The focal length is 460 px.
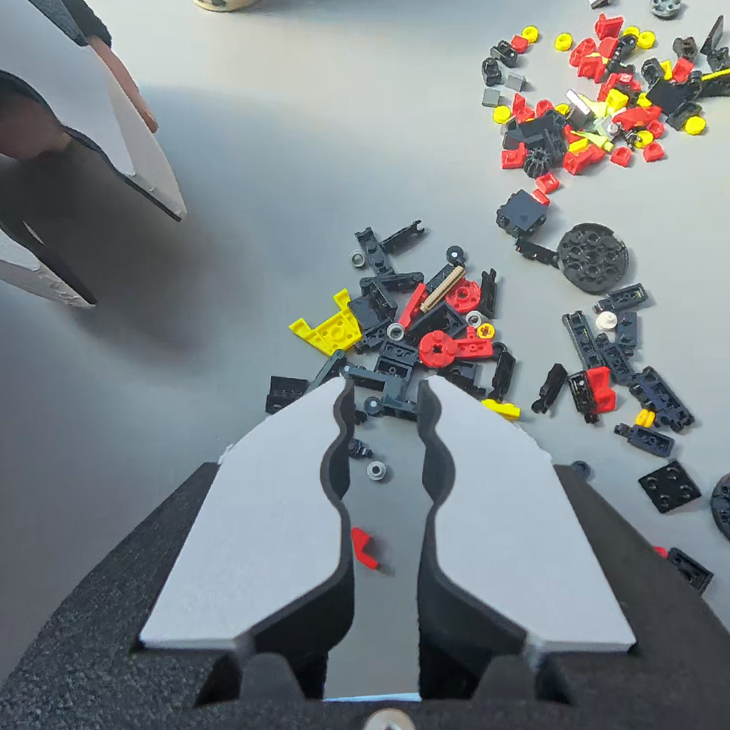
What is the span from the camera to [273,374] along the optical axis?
0.212 metres

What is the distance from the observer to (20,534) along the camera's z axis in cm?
19.8

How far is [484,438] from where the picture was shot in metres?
0.099

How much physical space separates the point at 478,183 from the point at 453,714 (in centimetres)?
23.1

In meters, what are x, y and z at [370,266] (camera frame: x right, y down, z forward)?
(0.003, -0.045, 0.225)

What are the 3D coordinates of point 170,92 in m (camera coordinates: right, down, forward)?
(-0.104, -0.144, 0.276)

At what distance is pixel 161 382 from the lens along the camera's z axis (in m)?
0.216

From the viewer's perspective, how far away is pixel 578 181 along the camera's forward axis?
0.755ft

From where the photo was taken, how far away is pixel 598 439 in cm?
18.6

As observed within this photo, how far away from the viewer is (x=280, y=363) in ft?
0.700

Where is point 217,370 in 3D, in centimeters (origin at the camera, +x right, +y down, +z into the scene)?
(-6.6, 0.4, 21.5)

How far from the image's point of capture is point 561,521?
0.077 metres

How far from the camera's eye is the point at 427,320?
20.6 cm

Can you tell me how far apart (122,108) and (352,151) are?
109 mm

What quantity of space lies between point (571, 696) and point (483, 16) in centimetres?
31.9
